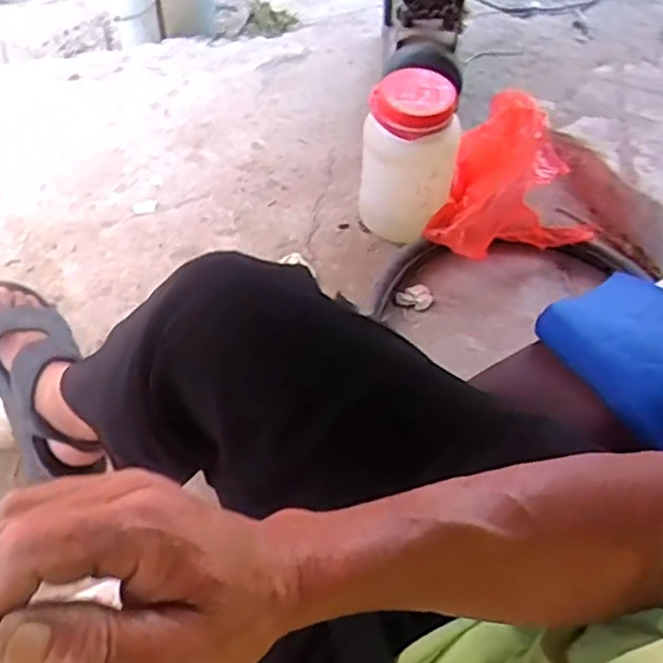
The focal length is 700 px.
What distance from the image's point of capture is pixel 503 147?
4.298ft

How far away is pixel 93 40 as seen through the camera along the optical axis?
2004 millimetres

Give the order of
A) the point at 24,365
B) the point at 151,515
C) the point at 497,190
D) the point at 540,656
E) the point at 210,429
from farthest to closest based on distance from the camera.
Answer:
the point at 497,190 → the point at 24,365 → the point at 210,429 → the point at 540,656 → the point at 151,515

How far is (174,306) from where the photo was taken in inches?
18.49

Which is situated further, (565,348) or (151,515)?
(565,348)

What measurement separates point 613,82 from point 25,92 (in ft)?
4.42

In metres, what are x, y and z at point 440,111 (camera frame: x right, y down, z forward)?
(0.178, -0.361, 1.148)

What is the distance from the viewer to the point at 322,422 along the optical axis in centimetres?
47.9

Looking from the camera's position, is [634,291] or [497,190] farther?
[497,190]

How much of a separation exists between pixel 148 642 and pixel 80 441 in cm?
58.2

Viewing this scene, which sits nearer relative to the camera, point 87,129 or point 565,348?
point 565,348

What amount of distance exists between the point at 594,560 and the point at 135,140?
1.39 meters

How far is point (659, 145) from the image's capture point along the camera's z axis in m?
1.40

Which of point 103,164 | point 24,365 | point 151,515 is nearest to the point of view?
point 151,515

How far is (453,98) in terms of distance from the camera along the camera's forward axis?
1.15 metres

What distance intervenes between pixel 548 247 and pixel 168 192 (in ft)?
2.46

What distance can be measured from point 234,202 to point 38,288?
39.7cm

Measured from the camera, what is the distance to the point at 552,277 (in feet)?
4.25

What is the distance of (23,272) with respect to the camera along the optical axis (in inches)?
50.14

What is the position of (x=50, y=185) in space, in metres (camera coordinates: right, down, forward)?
(-0.570, -0.297, 1.423)

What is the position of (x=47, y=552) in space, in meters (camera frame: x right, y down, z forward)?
(-0.093, 0.072, 0.229)

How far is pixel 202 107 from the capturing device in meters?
1.55

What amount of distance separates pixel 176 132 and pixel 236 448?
119.1 centimetres
